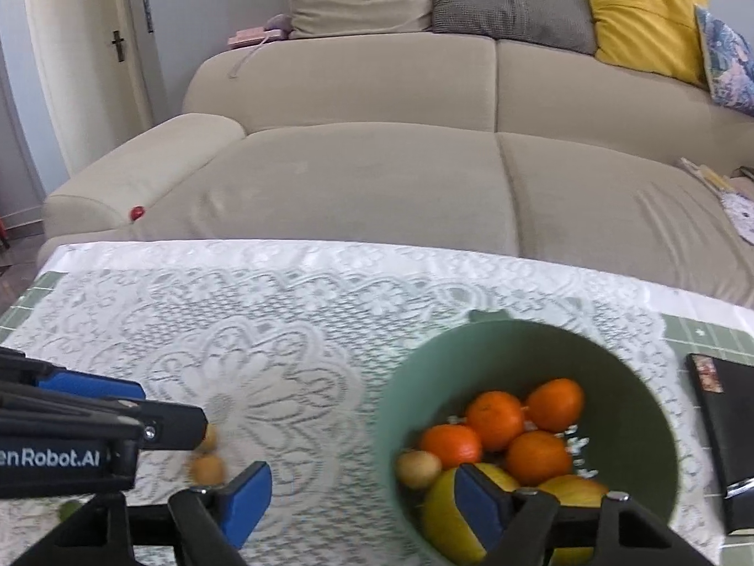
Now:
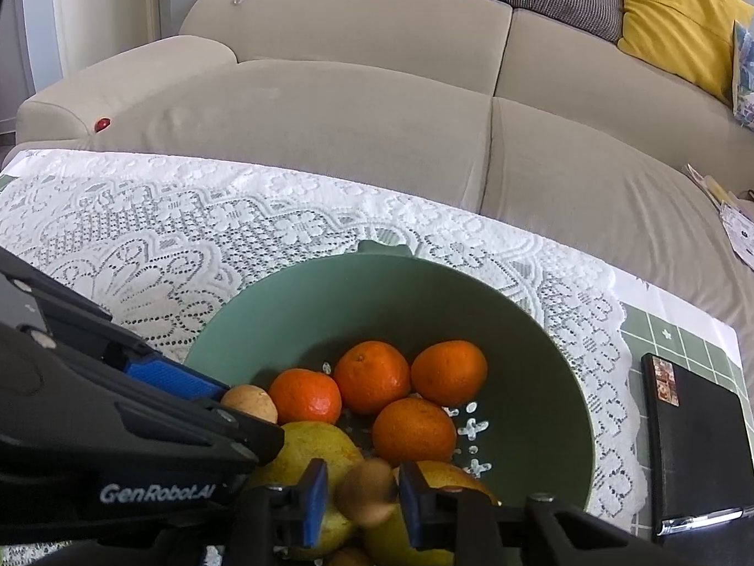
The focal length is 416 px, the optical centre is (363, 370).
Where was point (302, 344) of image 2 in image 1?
[434, 404]
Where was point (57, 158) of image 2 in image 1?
[105, 252]
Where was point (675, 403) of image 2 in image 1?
[719, 390]
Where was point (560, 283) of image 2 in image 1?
[607, 308]
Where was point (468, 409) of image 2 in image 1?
[570, 431]
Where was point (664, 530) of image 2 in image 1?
[730, 493]
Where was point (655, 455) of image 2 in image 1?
[712, 437]
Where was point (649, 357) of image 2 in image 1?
[691, 356]
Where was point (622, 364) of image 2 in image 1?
[671, 367]
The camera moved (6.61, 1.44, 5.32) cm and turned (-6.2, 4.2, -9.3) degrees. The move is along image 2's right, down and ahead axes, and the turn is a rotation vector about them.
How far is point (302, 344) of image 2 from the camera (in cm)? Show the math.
Match in image 1: (434, 404)
Lens distortion: small
With the camera's turn undone = (434, 404) rotated by (6.2, -4.2, 9.3) degrees = (400, 367)
Disparity in x = 400 - 302 = 98 px
Pixels from centre = 400 - 363 = 37 px
Depth = (focal length × move right - pixels from centre × move ahead) / disparity = (416 × 6.61 - 37 × 5.32) / 98 = (2749.76 - 196.84) / 98 = 2552.92 / 98 = 26.1 cm
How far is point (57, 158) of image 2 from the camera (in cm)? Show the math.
Match in image 1: (105, 252)
Lens distortion: too large to triangulate
Estimated depth ≈ 48.1 cm
